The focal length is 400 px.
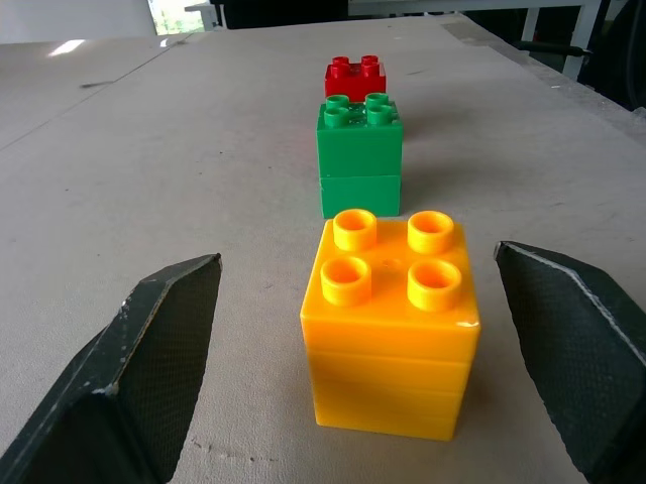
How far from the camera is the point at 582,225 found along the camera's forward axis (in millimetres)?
144

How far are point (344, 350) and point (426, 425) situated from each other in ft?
0.094

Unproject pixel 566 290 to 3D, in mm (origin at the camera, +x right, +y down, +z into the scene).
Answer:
(45, 9, 73)

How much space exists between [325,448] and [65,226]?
0.151 m

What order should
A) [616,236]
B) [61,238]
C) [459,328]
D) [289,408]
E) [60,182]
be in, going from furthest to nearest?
[60,182]
[61,238]
[616,236]
[289,408]
[459,328]

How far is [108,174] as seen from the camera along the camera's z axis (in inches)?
8.35

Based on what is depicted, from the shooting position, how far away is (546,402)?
79 mm

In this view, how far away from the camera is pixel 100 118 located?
0.295 meters

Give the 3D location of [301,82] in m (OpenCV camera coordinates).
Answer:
(-0.019, -0.134, 0.329)

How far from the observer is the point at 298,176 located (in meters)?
0.193

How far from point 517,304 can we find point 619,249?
70 mm

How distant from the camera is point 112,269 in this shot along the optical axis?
0.145 meters

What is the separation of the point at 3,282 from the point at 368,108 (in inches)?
5.92

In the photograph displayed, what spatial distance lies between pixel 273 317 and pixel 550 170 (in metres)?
0.142

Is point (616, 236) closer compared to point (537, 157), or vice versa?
point (616, 236)

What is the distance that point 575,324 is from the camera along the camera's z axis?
70 mm

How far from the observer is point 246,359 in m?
0.108

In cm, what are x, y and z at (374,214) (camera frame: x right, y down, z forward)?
(2.1, -1.2, 16.6)

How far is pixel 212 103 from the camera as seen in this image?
302 mm

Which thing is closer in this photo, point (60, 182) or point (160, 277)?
point (160, 277)

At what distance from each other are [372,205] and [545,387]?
0.326 feet

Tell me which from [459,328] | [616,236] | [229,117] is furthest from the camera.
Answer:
[229,117]

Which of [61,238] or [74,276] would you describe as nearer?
[74,276]
